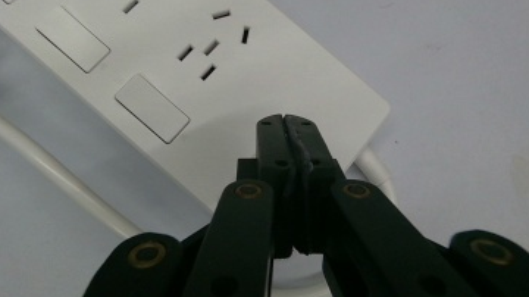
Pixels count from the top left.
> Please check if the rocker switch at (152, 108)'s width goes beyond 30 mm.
no
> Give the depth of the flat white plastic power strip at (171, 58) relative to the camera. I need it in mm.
approximately 133 mm
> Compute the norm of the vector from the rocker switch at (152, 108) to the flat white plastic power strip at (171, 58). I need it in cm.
approximately 2.3 cm
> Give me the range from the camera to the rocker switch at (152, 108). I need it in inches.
approximately 5.1 in
